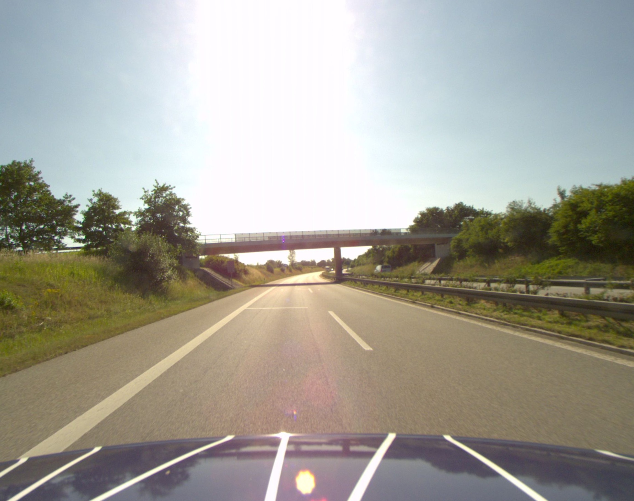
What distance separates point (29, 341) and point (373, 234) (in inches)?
1855

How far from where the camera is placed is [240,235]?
42299 millimetres

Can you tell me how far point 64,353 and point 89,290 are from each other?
11054 mm

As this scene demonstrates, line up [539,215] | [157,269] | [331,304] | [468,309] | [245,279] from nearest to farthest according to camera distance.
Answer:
1. [468,309]
2. [331,304]
3. [157,269]
4. [539,215]
5. [245,279]

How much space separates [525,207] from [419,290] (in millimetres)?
31040

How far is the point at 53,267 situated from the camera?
15582 mm

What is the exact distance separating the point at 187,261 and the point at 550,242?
4010cm

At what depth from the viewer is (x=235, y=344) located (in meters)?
7.07

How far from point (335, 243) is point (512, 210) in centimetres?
2295

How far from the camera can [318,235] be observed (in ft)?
156

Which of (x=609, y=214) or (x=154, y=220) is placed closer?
(x=609, y=214)

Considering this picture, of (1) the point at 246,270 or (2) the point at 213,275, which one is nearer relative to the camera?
(2) the point at 213,275

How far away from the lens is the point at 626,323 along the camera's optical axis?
20.1 ft

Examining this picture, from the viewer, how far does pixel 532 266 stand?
33.1 m

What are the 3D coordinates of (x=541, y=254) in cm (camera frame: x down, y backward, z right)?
(61, -3435, 2242)

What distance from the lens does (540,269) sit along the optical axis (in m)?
31.2

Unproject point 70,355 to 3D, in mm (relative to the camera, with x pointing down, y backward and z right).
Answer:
(2248, -6052, -5318)

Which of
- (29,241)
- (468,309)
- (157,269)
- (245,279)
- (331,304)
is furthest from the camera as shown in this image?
(245,279)

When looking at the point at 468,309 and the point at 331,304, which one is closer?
the point at 468,309

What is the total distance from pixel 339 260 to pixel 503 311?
1626 inches

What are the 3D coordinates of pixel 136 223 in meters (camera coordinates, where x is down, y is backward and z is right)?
(-2.75, -30.48, -18.49)

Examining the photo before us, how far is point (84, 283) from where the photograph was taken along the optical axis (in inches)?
609

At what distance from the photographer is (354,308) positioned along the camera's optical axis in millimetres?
13891
